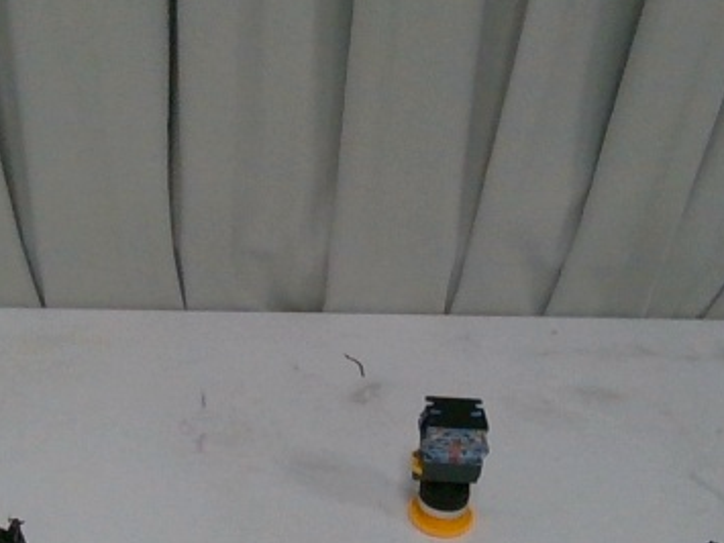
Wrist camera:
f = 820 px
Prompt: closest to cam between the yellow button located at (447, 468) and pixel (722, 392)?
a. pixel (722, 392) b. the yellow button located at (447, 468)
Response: b.

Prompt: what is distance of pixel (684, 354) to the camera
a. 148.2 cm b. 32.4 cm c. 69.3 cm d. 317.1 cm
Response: c.

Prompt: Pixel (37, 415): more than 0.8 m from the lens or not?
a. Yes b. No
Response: b.

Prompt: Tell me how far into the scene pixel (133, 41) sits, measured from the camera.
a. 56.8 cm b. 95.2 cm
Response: a.

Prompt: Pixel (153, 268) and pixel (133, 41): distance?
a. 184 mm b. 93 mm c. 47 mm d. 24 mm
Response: a.

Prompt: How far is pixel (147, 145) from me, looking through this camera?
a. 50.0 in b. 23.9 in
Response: b.

